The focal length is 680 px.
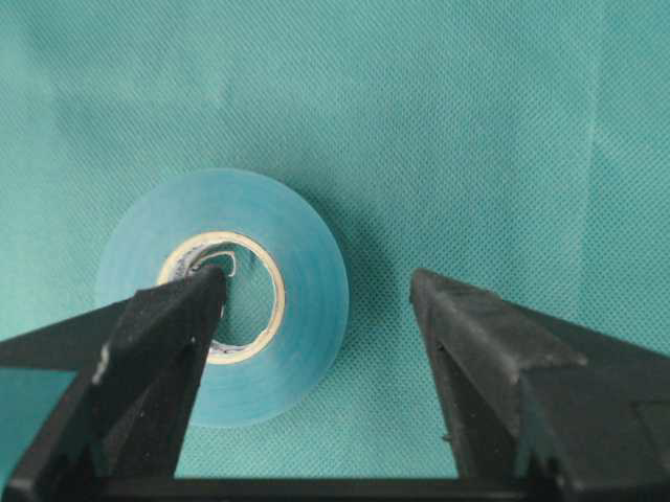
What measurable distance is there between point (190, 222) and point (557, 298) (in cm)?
10.5

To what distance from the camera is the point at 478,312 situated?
116mm

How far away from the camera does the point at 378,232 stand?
7.83 inches

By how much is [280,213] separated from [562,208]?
8.0 centimetres

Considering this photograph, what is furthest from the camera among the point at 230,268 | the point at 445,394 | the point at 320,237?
the point at 230,268

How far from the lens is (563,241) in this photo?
7.55 inches

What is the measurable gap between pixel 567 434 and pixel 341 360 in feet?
0.41

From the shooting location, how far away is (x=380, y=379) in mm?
199

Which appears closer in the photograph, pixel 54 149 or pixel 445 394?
pixel 445 394

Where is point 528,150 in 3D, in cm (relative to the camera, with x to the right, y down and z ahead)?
(5.6, -3.1, 19.3)

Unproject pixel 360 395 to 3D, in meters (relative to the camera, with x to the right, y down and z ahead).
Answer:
(0.009, 0.040, 0.200)

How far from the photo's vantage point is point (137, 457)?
0.383ft

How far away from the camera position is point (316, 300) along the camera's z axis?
182 millimetres

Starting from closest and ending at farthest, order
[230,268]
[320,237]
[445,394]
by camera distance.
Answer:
[445,394] < [320,237] < [230,268]

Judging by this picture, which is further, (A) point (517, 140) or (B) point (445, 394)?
(A) point (517, 140)

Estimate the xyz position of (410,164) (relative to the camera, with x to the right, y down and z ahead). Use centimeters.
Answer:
(2.3, -2.8, 19.8)

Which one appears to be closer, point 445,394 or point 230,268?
point 445,394

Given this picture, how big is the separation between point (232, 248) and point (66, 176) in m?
0.06

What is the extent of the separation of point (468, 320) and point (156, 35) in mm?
145

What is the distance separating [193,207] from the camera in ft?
0.62

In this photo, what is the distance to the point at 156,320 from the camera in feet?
0.36

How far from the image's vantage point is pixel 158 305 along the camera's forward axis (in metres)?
0.12

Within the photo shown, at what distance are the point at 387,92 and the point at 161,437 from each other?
0.12 metres
